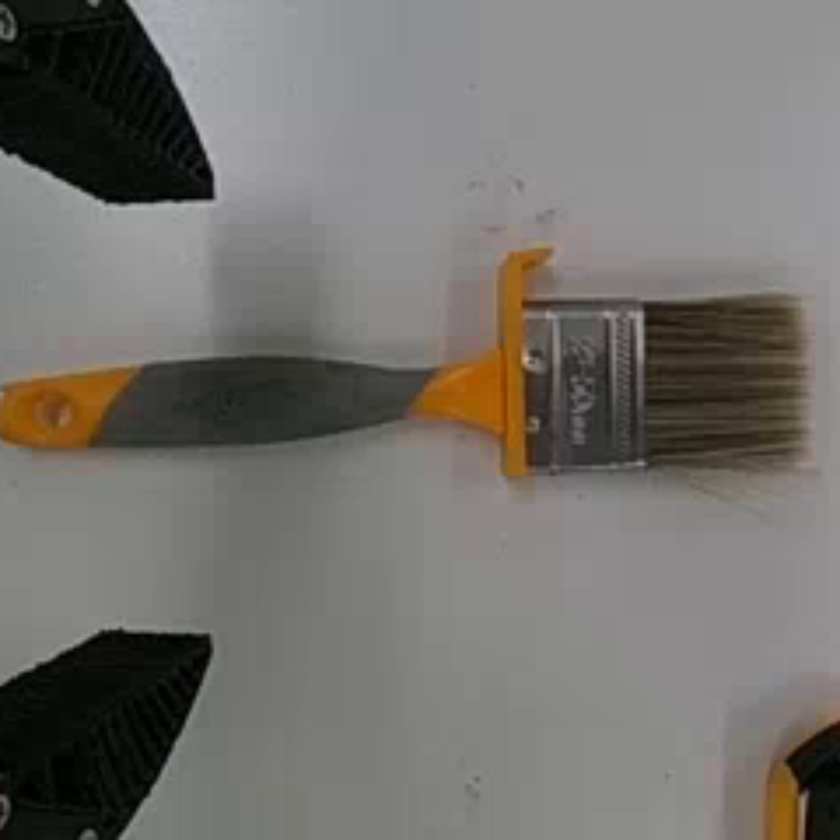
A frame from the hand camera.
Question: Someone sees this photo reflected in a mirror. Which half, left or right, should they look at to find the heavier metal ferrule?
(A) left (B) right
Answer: (A)

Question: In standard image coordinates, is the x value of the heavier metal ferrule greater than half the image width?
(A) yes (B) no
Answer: (A)

